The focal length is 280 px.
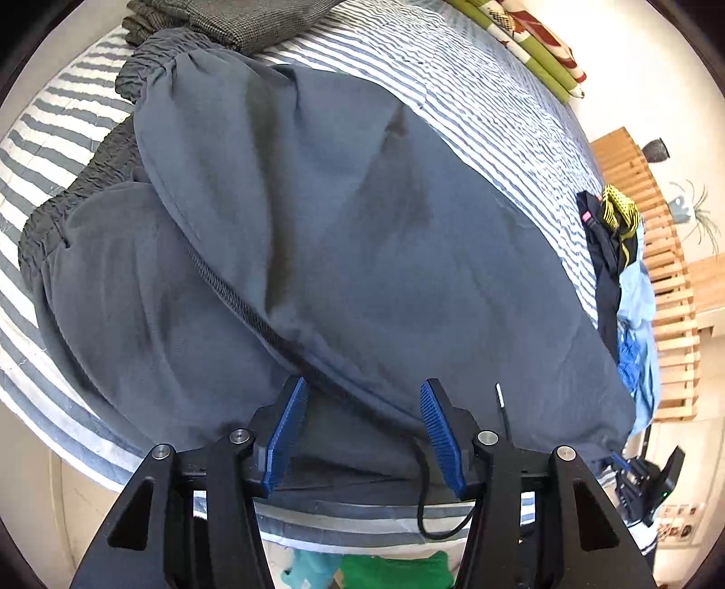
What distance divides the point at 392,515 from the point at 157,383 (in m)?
0.178

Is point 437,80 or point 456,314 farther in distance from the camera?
point 437,80

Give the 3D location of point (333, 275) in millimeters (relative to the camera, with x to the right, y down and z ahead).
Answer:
(-18, -19, 168)

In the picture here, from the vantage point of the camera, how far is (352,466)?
155 millimetres

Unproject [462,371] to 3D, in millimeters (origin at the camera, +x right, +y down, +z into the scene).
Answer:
(77, 50, 205)

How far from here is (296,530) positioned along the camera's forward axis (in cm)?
13.1

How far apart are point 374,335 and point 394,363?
0.075 ft

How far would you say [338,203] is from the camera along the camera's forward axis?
172 mm

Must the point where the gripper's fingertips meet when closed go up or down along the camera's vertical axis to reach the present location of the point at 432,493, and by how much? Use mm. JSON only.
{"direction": "down", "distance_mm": 107}

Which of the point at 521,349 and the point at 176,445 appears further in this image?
the point at 521,349

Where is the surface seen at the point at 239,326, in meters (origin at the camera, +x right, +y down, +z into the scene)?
(-0.069, 0.011, 0.146)

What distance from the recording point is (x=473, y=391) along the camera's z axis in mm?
208

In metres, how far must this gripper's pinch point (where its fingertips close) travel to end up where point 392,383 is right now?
0.048

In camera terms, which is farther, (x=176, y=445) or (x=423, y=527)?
(x=423, y=527)

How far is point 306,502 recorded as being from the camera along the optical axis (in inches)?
5.60

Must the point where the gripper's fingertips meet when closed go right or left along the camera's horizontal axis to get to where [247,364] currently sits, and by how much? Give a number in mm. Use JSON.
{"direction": "left", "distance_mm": 63}

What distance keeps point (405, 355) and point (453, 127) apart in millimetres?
286

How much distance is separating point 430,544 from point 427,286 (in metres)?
0.212

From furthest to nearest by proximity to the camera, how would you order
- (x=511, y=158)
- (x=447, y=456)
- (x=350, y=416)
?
(x=511, y=158), (x=350, y=416), (x=447, y=456)

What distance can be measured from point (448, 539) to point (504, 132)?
0.534 meters

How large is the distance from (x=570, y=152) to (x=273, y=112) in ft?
2.626

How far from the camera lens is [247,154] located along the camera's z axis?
14.9cm

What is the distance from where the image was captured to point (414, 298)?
0.625ft

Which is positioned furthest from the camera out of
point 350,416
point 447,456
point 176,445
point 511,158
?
point 511,158

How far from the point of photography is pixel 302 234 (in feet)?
0.535

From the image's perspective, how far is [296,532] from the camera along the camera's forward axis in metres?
0.131

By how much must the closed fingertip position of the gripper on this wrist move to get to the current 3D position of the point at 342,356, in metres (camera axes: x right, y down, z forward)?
(-0.012, -0.006, 0.030)
